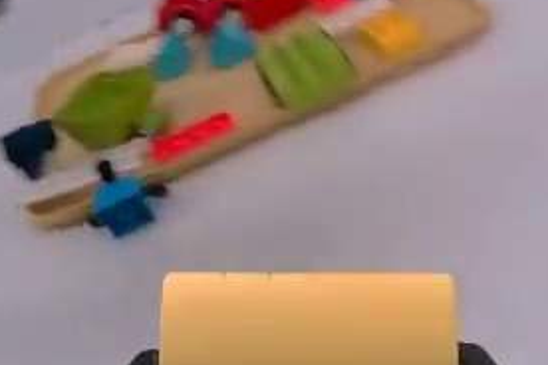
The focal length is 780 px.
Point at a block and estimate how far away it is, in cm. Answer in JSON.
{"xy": [392, 32], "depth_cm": 59.6}
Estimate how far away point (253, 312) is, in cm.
8.1
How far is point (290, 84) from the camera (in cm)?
57.3
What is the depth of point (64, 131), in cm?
60.7
